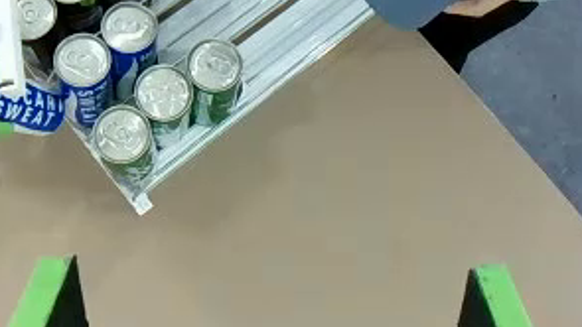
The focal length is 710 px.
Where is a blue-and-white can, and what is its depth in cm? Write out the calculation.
Position in the image: (79, 64)
Edge pixels: (62, 82), (111, 78)
Apparent size = sqrt((111 - 62)^2 + (82 - 78)^2) = 49 px
True size: about 4.4 cm
Depth = focal length * true size / apparent size = 710 * 4.4 / 49 = 63.8 cm
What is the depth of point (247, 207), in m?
0.737
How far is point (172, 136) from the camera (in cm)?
72.1
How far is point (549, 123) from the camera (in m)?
1.768
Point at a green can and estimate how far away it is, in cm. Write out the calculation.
Position in the image: (119, 136)
Edge pixels: (105, 165), (146, 124)
Apparent size = sqrt((146 - 105)^2 + (165 - 124)^2) = 58 px
True size: about 5.1 cm
Depth = focal length * true size / apparent size = 710 * 5.1 / 58 = 62.4 cm
